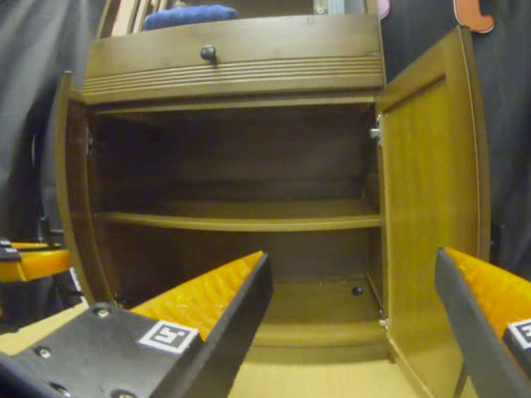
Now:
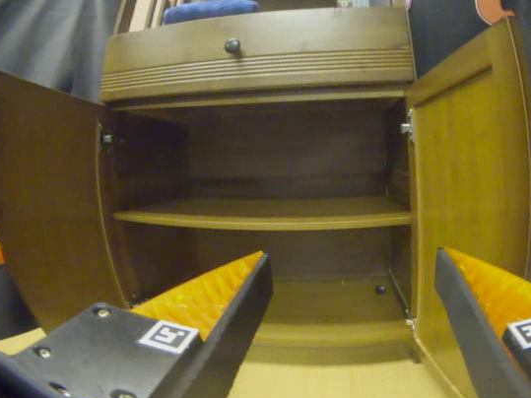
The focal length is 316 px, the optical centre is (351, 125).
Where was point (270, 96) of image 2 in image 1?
[244, 101]
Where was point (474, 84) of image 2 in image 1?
[433, 91]
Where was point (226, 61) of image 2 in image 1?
[203, 67]
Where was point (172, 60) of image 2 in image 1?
[152, 65]
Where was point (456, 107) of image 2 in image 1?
[417, 114]
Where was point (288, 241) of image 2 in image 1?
[267, 242]
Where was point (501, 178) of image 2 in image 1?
[454, 182]
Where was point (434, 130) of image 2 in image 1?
[400, 135]
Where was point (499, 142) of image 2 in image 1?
[452, 147]
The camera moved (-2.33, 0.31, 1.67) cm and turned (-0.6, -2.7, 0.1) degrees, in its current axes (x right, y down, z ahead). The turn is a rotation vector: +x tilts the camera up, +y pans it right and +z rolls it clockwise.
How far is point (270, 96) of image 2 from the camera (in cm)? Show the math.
Match in image 1: (244, 101)
Lens distortion: too large to triangulate
Depth by eye ≈ 49.2 cm
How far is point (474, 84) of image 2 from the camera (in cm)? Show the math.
Match in image 1: (433, 91)
Lens distortion: too large to triangulate
Depth by eye ≈ 28.7 cm
